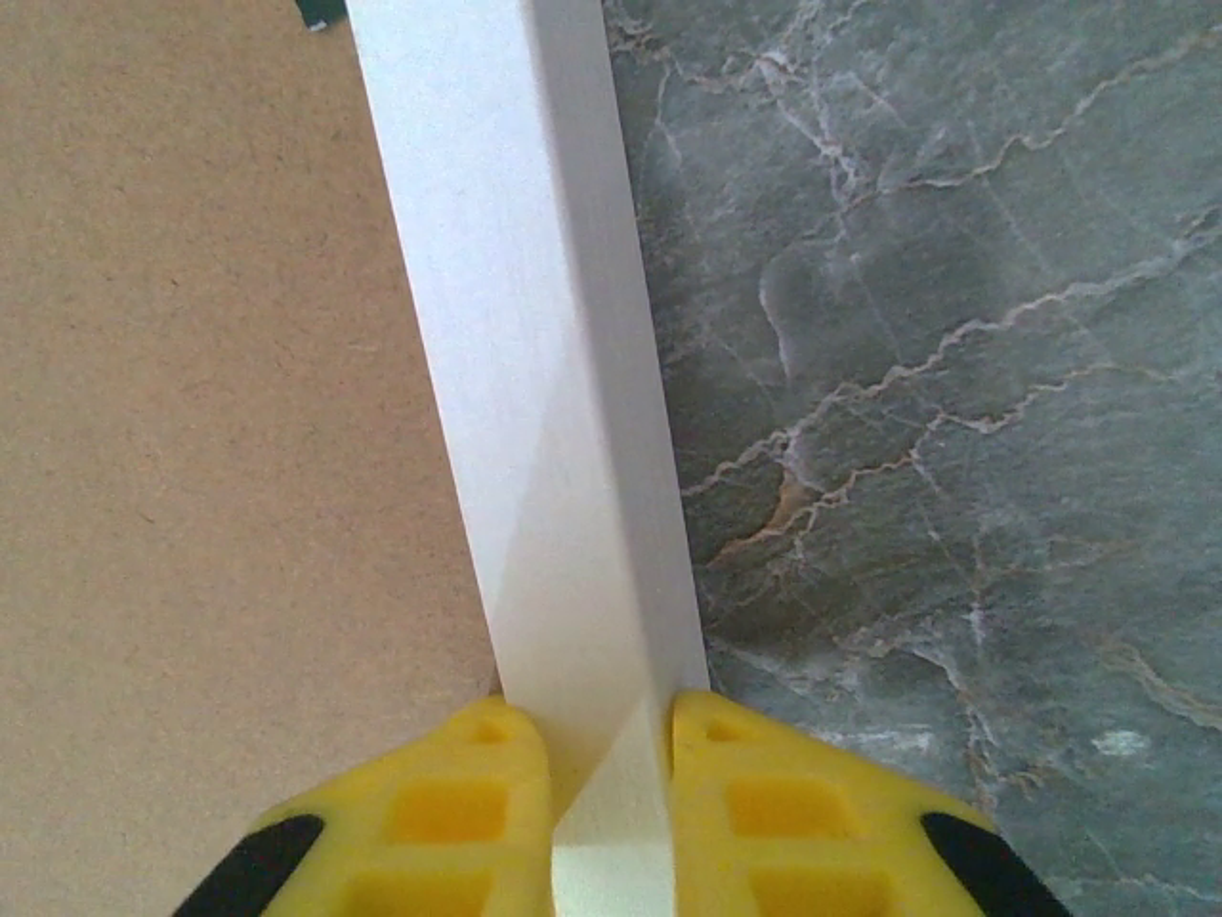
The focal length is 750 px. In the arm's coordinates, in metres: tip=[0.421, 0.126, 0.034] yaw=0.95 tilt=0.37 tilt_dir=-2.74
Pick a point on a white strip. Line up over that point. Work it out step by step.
White strip: at (489, 90)
Where the gripper would land: (621, 733)
Gap right in the image ≈ -0.011 m
Gap up in the image ≈ 0.073 m
Image right, in the arm's axes = (cos(yaw), sin(yaw)) = (cos(0.95), sin(0.95)) = (0.582, 0.813)
Image up, in the arm's axes = (-sin(yaw), cos(yaw)) = (-0.813, 0.582)
Move = gap right × image right + gap up × image up = -0.011 × (0.582, 0.813) + 0.073 × (-0.813, 0.582) = (-0.066, 0.034) m
Goal = tip + move = (0.421, 0.126) + (-0.066, 0.034) = (0.355, 0.160) m
Length of the move = √((-0.066)² + 0.034²) = 0.074 m
Lined up before the move (within 0.02 m)? 0.074 ≥ 0.02, so no
